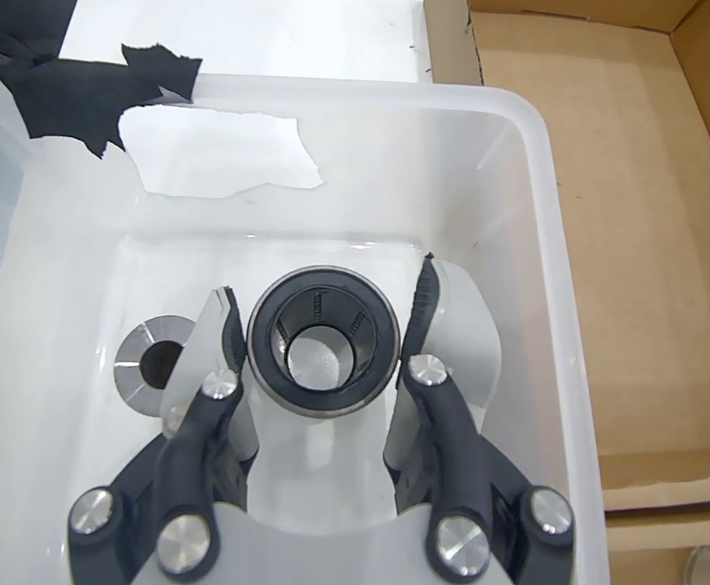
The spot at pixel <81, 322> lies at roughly 7.1 inches from the camera.
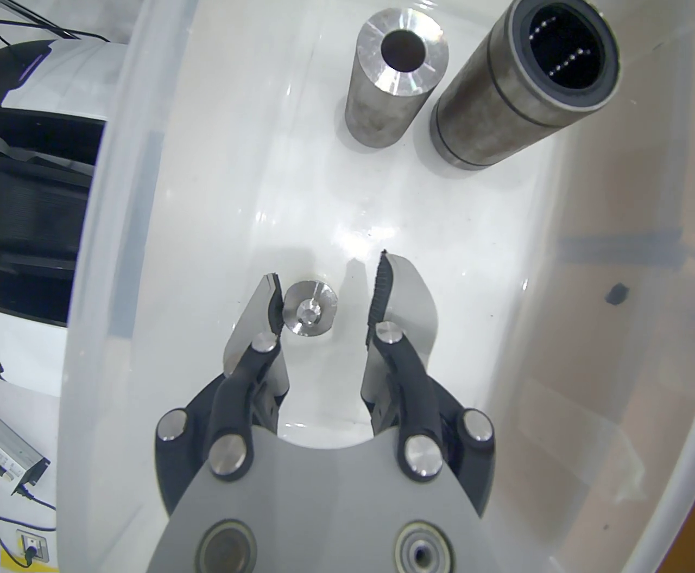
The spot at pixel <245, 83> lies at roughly 5.5 inches from the camera.
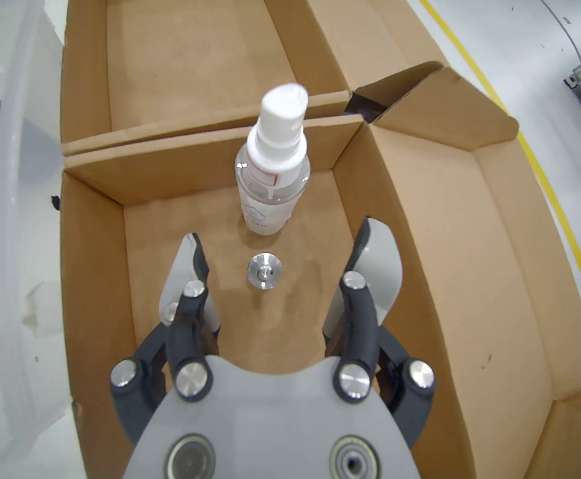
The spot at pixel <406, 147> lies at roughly 6.9 inches from the camera.
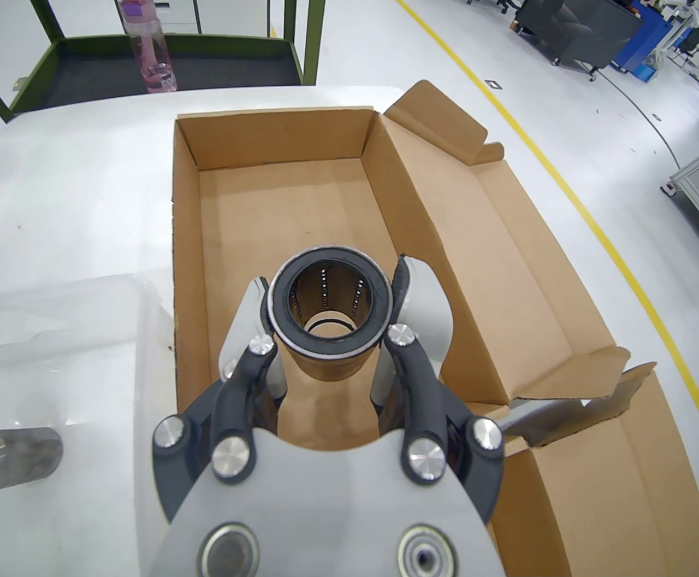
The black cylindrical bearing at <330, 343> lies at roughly 3.8 inches from the camera.
